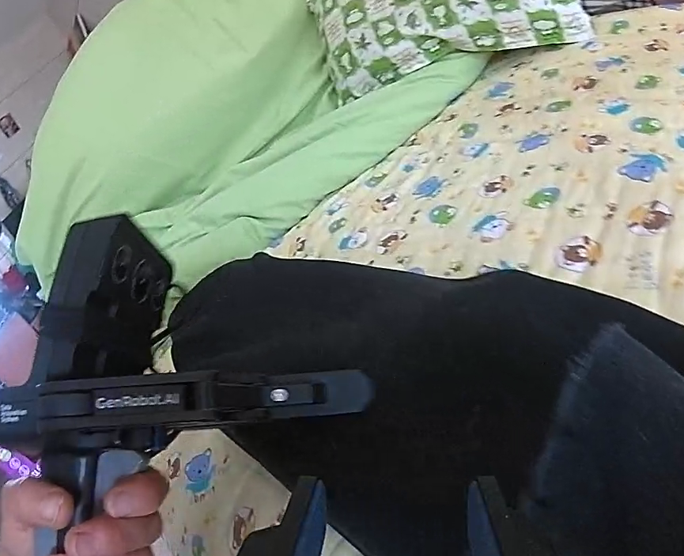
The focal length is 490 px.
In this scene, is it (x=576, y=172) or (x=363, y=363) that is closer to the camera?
(x=363, y=363)

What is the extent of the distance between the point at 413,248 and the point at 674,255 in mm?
199

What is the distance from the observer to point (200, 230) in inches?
23.09

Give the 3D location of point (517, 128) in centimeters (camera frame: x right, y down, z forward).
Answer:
(15.9, -14.5, 42.2)

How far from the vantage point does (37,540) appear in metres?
0.173

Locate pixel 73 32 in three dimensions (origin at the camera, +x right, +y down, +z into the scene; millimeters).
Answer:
(-1610, -1521, 2313)

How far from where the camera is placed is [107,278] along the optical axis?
0.218m

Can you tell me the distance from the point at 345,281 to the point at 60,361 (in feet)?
0.632

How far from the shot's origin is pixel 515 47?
520 mm

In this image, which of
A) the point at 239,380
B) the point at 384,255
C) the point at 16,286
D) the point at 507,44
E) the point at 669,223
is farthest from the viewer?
the point at 16,286

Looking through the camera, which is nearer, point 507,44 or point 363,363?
point 363,363

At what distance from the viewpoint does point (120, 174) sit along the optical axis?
2.163 ft

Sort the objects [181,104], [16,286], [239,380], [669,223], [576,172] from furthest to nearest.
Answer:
[16,286], [181,104], [576,172], [669,223], [239,380]

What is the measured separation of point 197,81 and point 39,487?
2.045 ft

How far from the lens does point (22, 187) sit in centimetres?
248.4

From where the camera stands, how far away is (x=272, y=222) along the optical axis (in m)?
0.555

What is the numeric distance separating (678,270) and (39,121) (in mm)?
3229

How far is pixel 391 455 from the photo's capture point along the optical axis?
0.207m

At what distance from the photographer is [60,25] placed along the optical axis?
235.5 centimetres

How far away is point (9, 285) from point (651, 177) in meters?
2.982

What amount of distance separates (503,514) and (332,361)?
0.622ft

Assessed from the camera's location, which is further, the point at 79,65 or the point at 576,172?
the point at 79,65

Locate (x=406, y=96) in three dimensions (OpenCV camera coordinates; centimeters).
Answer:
(7.4, -22.7, 56.9)
